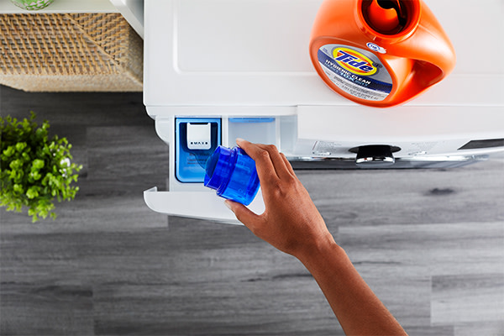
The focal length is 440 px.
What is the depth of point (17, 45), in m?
0.738
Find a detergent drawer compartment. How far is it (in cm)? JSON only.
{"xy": [195, 146], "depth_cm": 64.0}
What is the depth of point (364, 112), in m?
0.581
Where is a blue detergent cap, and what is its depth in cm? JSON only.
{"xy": [232, 175], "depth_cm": 55.4}
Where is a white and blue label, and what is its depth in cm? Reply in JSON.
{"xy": [355, 71], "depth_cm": 52.2}
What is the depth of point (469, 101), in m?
0.580
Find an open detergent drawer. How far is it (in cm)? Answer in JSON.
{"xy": [194, 159], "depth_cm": 64.3}
